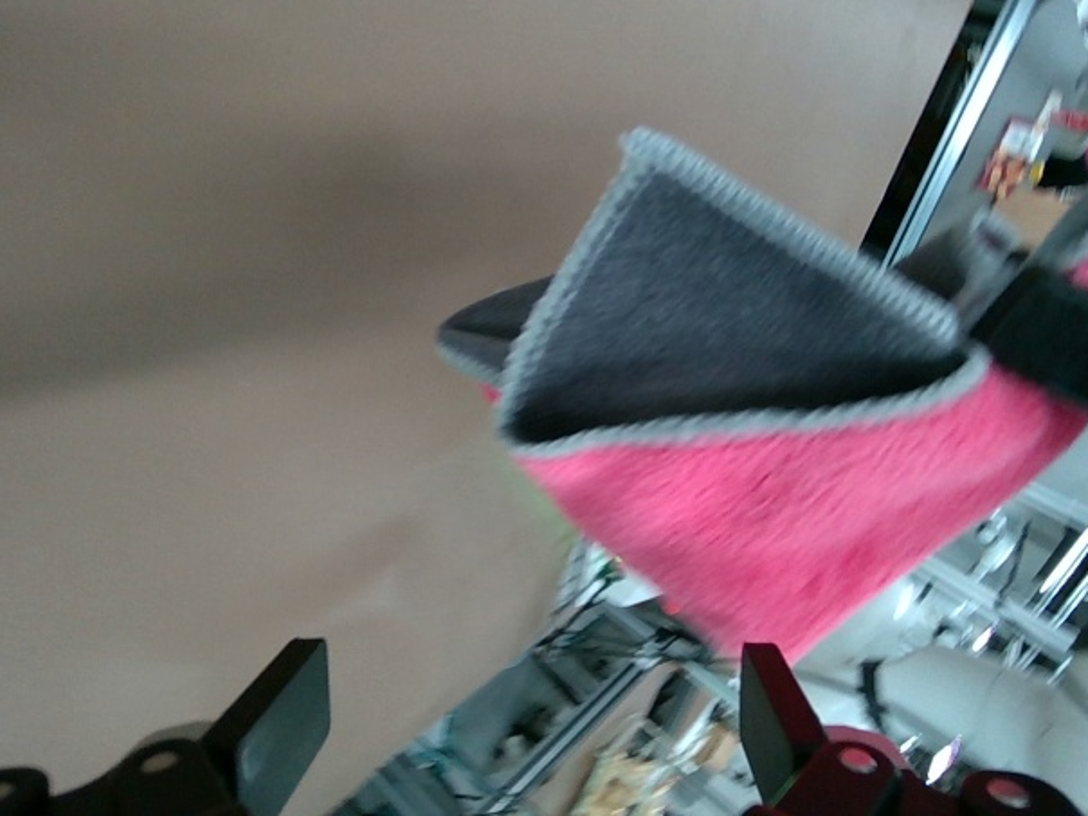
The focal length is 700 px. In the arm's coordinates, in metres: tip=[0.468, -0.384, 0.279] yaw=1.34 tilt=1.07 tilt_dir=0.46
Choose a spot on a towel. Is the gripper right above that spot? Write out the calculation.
Towel: pixel (766, 418)
Going straight down, the gripper lands at: (40, 223)
Offset right in the image: about 0.093 m
Offset up in the image: about 0.007 m (as if seen from straight overhead; perspective puts the point's pixel below the landing spot)
Image right, in the arm's axes = (cos(yaw), sin(yaw)) = (cos(1.34), sin(1.34)) = (0.229, 0.973)
Image up, in the arm's axes = (-sin(yaw), cos(yaw)) = (-0.973, 0.229)
Move = offset right * image right + offset up * image up = 0.093 * (0.229, 0.973) + 0.007 * (-0.973, 0.229) = (0.014, 0.092) m
Goal = tip + move = (0.468, -0.384) + (0.014, 0.092) = (0.482, -0.292) m
Length of the move = sqrt(0.014^2 + 0.092^2) = 0.093 m
Lined up (within 0.02 m)? 0.093 >= 0.02, so no
